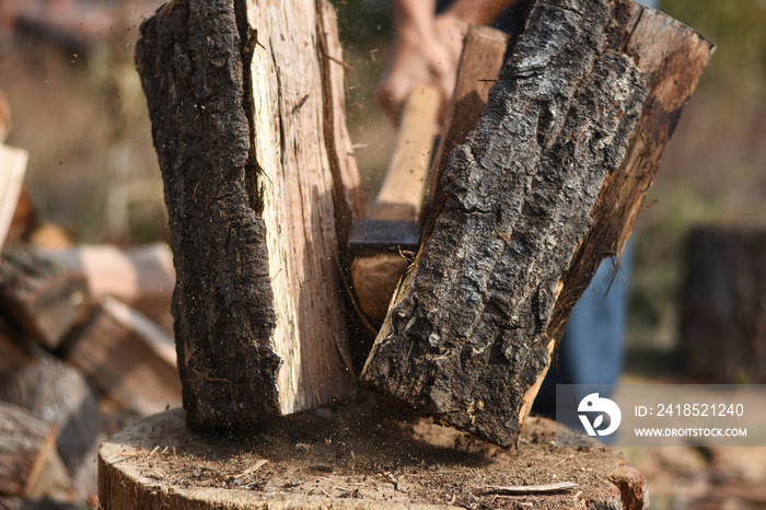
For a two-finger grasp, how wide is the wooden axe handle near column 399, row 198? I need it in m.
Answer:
0.041
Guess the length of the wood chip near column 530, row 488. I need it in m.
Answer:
0.072
